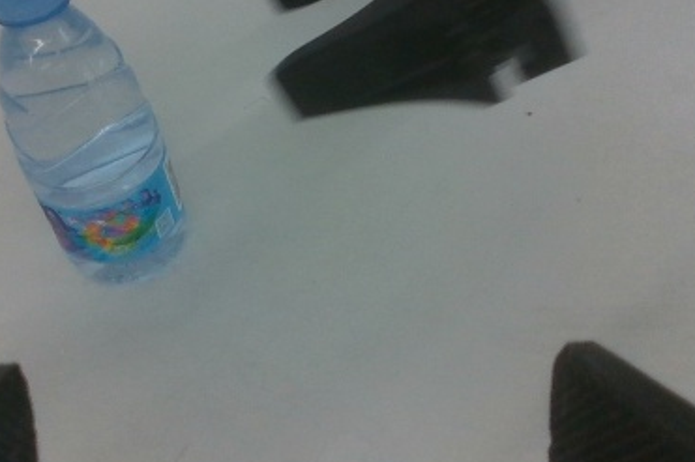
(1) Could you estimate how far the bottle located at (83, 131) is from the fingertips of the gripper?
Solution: around 259 mm
